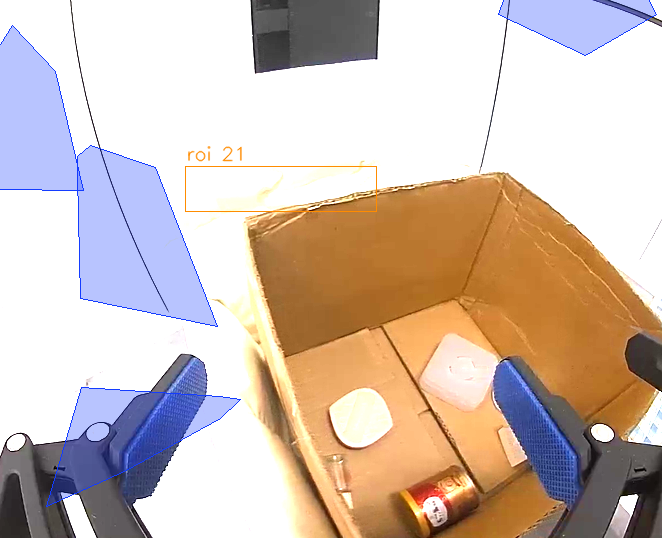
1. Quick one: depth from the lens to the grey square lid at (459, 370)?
37.5 cm
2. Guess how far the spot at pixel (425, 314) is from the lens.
47.3 cm
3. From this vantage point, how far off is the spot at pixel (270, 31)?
63.1 cm
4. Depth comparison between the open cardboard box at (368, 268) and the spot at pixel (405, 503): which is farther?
The open cardboard box at (368, 268)
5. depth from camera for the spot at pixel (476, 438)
33.8 cm
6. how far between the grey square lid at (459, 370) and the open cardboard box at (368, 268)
16.5 cm
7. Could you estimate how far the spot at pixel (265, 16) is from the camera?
59.9 cm
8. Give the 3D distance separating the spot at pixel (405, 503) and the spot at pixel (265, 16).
87.1 cm
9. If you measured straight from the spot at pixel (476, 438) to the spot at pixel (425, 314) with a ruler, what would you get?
19.2 cm
